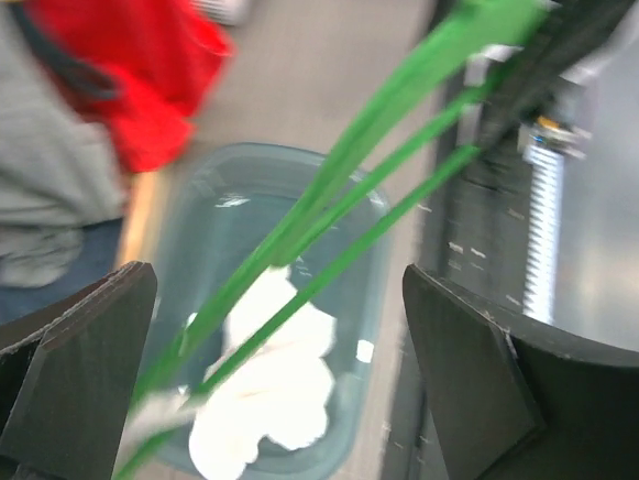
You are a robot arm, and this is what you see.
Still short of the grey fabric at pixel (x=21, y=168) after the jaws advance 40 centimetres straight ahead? Nope
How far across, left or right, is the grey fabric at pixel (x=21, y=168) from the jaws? Approximately 22.1 centimetres to the left.
